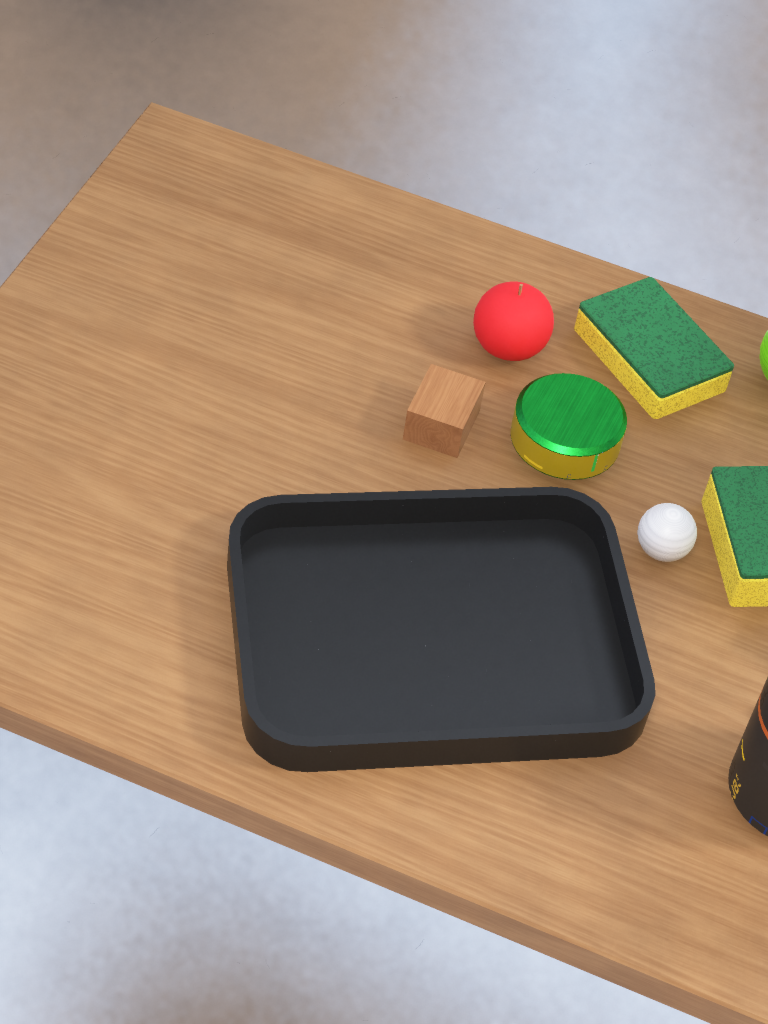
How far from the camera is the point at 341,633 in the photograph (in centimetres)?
138.8

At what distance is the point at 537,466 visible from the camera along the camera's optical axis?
1.501m

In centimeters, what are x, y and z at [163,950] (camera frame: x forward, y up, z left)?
(201.0, -44.1, 22.2)

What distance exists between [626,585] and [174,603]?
1.040 feet

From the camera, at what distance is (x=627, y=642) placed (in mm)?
1390

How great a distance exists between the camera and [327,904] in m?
2.063

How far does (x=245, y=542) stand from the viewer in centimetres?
143.2

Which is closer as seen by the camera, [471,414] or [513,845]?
[513,845]

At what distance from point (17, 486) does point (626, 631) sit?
1.474ft

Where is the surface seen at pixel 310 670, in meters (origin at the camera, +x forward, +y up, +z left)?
(1.365, -0.108, 0.050)

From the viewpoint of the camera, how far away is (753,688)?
139.8 centimetres

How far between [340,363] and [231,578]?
25.1cm

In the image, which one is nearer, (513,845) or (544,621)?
(513,845)

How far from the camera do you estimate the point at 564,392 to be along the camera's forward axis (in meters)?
1.517

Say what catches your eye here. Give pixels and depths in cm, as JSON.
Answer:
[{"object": "ball", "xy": [667, 532], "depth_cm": 143.3}, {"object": "can", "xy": [568, 426], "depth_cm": 149.4}]

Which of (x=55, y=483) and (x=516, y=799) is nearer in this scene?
(x=516, y=799)

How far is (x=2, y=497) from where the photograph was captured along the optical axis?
1.440 meters

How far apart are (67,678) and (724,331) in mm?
623
